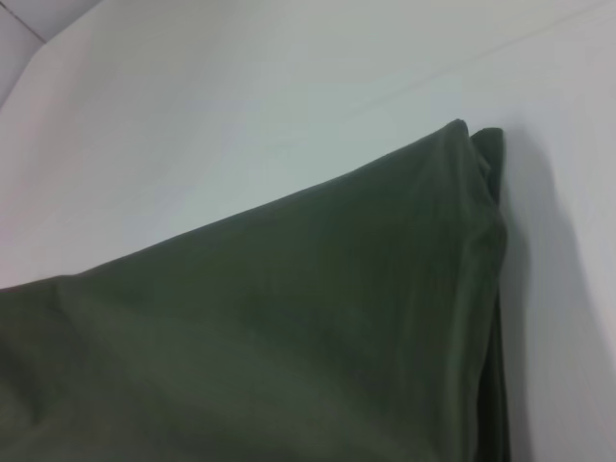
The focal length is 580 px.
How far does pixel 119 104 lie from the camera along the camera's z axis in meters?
0.71

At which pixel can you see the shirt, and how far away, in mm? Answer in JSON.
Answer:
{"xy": [290, 328], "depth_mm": 323}

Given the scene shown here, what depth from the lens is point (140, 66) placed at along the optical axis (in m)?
0.74

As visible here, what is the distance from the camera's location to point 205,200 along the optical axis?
467 mm

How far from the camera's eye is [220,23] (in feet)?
2.18

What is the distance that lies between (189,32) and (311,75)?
30.0 cm

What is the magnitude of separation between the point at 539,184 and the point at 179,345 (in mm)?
232

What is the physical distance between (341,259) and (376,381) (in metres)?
0.08

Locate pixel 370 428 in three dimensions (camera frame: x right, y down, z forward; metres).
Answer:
(0.025, 0.088, 0.263)

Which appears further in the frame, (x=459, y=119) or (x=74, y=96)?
(x=74, y=96)

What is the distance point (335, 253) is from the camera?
33.3cm

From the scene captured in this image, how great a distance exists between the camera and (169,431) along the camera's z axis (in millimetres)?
338

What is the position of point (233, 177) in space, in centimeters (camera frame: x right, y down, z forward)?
(-6.3, -4.4, 46.1)

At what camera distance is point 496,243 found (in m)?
0.27

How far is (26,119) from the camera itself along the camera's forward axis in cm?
92.8

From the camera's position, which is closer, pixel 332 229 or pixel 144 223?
pixel 332 229

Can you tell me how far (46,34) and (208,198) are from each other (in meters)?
0.89

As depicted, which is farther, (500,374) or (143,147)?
(143,147)
